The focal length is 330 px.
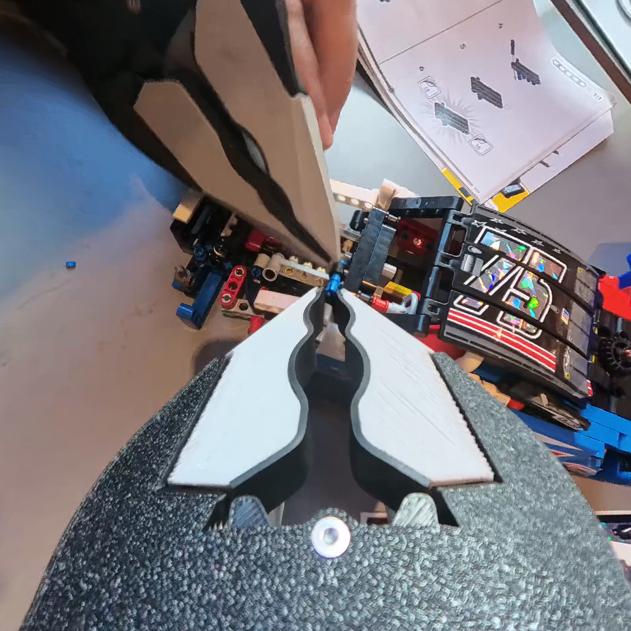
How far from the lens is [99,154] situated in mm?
217

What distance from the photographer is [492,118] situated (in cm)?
27.3

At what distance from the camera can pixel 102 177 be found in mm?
213

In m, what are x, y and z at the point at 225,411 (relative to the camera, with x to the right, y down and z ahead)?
(-0.021, 0.023, 0.079)

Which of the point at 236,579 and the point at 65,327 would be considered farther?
the point at 65,327

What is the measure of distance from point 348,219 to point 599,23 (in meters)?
0.37

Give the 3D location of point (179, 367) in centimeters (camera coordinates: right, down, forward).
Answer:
(-7.4, 2.9, 18.7)

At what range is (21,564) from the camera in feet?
0.50

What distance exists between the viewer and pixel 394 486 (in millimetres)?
67

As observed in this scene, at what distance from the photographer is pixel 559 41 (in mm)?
317

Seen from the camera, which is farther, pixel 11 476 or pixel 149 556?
pixel 11 476

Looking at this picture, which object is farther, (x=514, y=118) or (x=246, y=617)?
(x=514, y=118)

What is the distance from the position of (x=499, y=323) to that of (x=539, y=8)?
0.39 meters

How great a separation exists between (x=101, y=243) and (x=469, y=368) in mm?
211

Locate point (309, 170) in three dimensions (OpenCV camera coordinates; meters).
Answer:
(-0.002, -0.057, 0.132)

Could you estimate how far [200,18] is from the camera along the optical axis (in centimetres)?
11.9

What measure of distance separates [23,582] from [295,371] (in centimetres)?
17.3

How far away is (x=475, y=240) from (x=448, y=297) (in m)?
0.03

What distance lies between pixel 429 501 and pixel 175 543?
0.144ft

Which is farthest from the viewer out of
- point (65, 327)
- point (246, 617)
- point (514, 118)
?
point (514, 118)

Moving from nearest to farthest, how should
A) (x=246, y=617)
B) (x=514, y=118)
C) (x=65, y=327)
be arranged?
(x=246, y=617), (x=65, y=327), (x=514, y=118)

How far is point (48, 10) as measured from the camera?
0.440 ft

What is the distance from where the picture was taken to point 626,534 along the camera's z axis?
0.619ft
